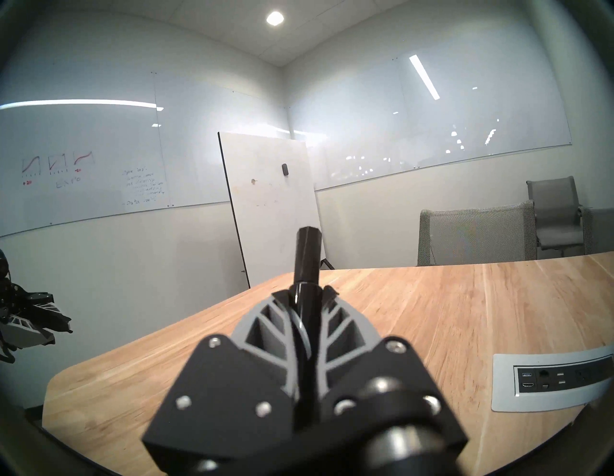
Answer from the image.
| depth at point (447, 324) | 0.42 m |
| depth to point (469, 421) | 0.21 m |
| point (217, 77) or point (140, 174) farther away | Point (217, 77) |
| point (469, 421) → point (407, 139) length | 2.47 m |
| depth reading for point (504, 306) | 0.42 m |
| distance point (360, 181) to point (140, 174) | 2.14 m |
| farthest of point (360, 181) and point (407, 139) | Point (360, 181) |
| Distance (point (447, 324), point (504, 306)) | 0.14 m |
